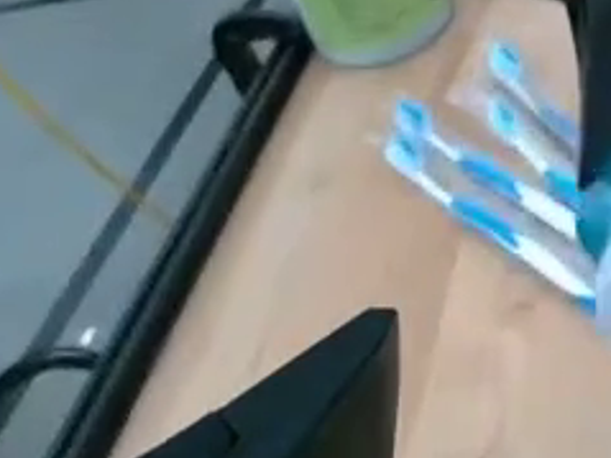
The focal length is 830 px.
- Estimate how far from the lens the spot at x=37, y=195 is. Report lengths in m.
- approx. 2.333 meters
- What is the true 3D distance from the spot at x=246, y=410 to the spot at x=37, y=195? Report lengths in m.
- approx. 2.355 meters
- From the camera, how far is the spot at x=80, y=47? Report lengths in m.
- approx. 2.878 meters
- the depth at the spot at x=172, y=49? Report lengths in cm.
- approx. 262.2 centimeters
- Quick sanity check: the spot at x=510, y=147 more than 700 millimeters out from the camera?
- no
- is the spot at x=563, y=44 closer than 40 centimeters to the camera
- no
